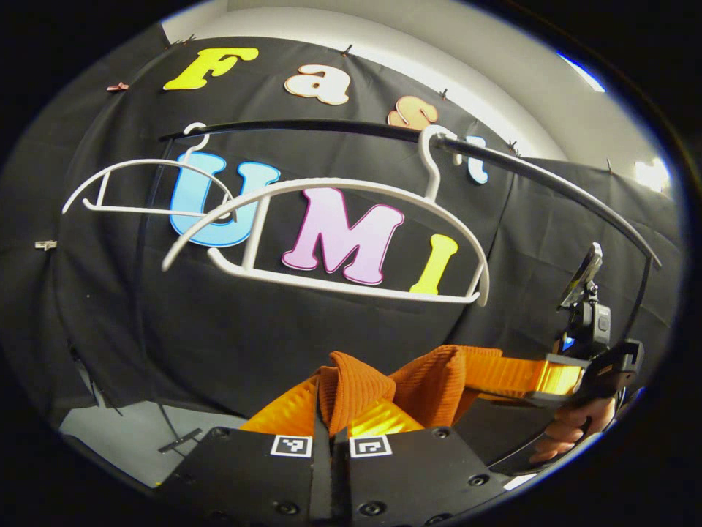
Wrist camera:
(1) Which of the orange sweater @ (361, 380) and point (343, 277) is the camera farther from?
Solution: Point (343, 277).
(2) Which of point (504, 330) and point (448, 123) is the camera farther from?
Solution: Point (504, 330).
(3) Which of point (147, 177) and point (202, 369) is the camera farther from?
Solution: Point (202, 369).
